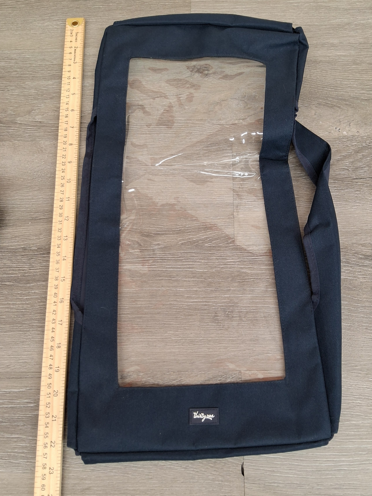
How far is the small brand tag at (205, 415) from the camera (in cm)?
38.1
